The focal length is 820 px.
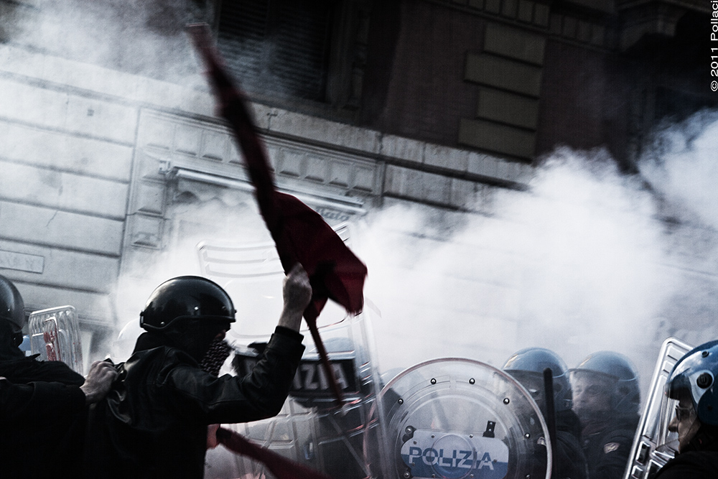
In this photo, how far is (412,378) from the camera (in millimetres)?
2502

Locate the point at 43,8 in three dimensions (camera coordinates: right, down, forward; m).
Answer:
(-2.06, -1.51, 5.37)

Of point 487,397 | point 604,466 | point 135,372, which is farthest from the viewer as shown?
point 604,466

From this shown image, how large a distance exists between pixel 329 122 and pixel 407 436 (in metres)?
4.08

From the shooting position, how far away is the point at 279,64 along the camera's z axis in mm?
6426

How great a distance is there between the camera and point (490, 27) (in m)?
6.91

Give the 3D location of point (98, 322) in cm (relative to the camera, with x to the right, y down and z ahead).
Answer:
(-170, 54, 537)

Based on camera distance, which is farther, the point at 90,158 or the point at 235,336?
the point at 90,158

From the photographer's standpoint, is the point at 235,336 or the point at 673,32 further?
the point at 673,32

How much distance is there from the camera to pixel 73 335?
3.03 m

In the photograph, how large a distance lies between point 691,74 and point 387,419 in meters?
6.19

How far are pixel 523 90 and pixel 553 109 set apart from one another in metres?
0.35

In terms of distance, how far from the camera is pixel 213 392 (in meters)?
1.71

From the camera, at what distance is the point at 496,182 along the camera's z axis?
661cm

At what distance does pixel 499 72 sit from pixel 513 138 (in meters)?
0.58

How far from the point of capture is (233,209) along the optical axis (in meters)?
5.79

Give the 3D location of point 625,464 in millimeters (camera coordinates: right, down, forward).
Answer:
(1051, 885, 3238)

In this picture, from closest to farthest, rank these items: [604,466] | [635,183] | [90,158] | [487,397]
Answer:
[487,397] → [604,466] → [90,158] → [635,183]

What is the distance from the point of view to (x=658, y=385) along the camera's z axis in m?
2.53

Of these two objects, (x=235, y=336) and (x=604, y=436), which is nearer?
(x=235, y=336)

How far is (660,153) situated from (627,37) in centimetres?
105

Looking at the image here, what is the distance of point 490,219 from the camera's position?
6461 millimetres

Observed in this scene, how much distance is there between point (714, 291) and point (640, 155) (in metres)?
1.30
